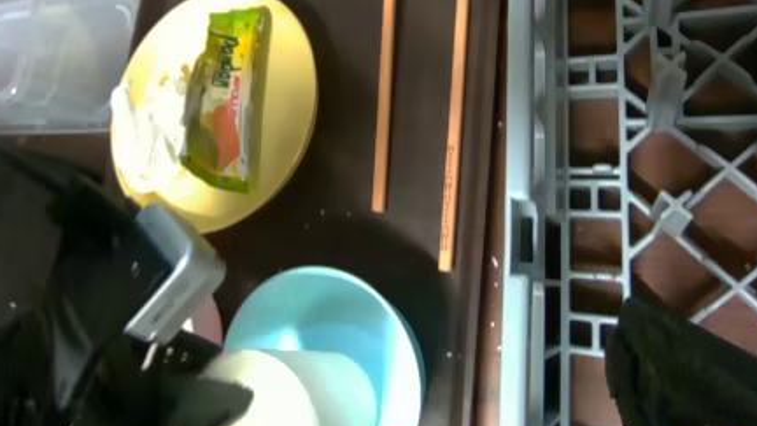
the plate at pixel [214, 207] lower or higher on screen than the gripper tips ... higher
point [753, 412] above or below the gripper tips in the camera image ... below
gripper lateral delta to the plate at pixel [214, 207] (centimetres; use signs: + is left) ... 7.6
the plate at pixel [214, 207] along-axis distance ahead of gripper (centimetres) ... 27.2
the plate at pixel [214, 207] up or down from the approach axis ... down
